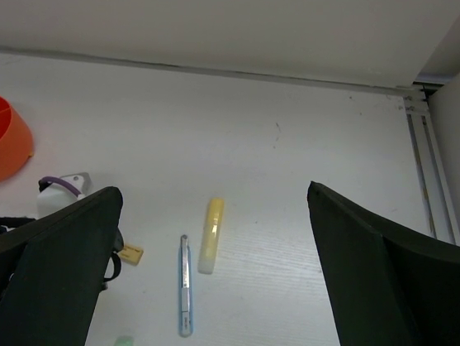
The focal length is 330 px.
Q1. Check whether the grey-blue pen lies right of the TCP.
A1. no

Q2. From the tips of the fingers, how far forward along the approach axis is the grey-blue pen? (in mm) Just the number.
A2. 53

